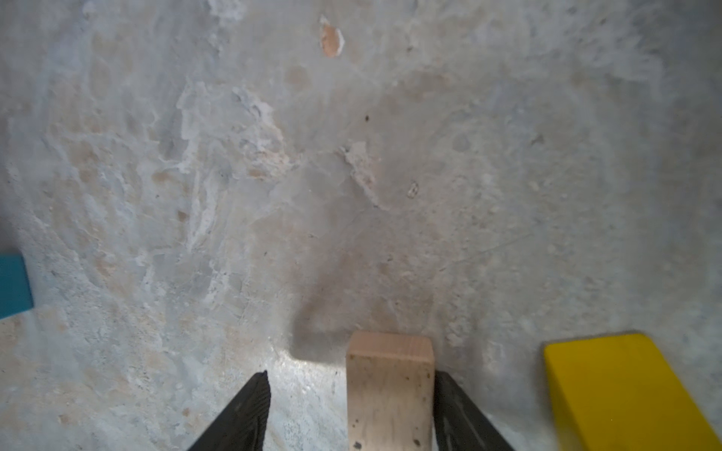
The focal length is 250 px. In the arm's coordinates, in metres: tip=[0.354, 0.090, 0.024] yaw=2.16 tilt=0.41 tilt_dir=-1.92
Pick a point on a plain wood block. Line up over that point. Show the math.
Plain wood block: at (390, 389)
Where the gripper would land: (344, 388)
Error right in the image ≈ 0.017 m
Error up in the image ≈ 0.006 m
Image right, in the arm's axes = (cos(yaw), sin(yaw)) = (cos(2.16), sin(2.16)) = (-0.556, 0.831)
Image up, in the arm's axes = (-sin(yaw), cos(yaw)) = (-0.831, -0.556)
Move = error right · image right + error up · image up = 0.017 · (-0.556, 0.831) + 0.006 · (-0.831, -0.556) = (-0.014, 0.011) m
New position = tip + move = (0.354, 0.090) + (-0.014, 0.011) = (0.340, 0.101) m
Distance to move = √((-0.014)² + 0.011²) = 0.018 m
Already lined up (within 0.02 m)? 0.018 < 0.02, so yes
